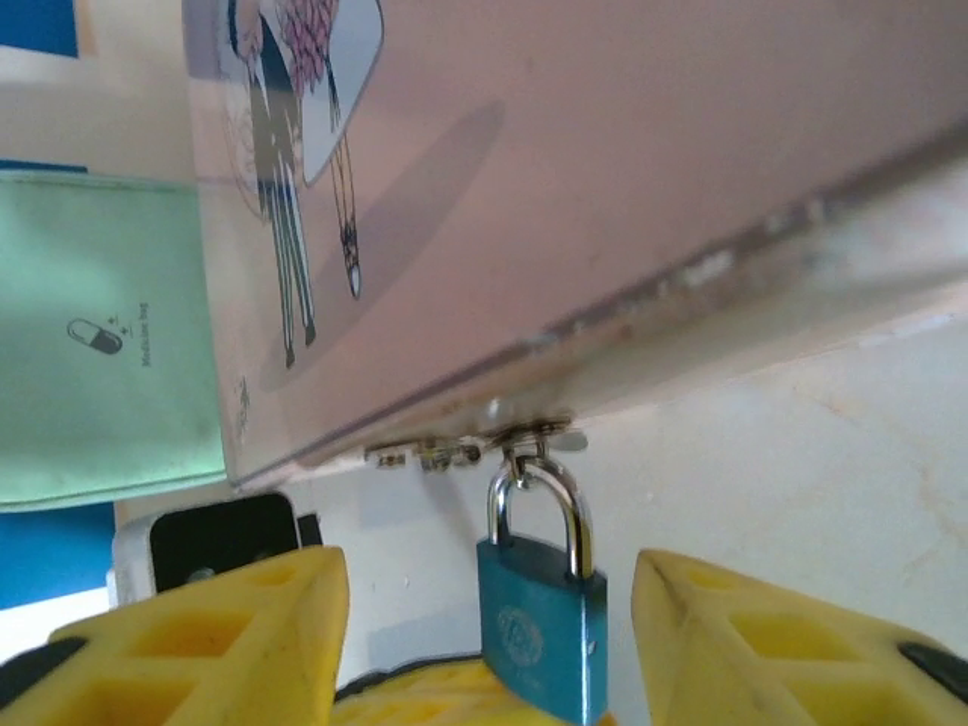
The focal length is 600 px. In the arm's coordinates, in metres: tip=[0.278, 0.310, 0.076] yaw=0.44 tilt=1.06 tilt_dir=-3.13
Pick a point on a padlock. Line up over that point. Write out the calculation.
Padlock: at (543, 643)
Where the gripper would land: (582, 550)
Error right in the picture ≈ -0.003 m
Error up in the picture ≈ -0.018 m
Picture right, in the arm's axes = (cos(yaw), sin(yaw)) = (cos(0.44), sin(0.44)) = (0.905, 0.426)
Picture up, in the arm's axes = (-sin(yaw), cos(yaw)) = (-0.426, 0.905)
Move = error right × picture right + error up × picture up = -0.003 × (0.905, 0.426) + (-0.018) × (-0.426, 0.905) = (0.005, -0.018) m
Target = tip + move = (0.278, 0.310) + (0.005, -0.018) = (0.283, 0.292) m
Distance to move = √(0.005² + (-0.018)²) = 0.019 m
Lined up before the move (within 0.02 m)? 0.019 < 0.02, so yes
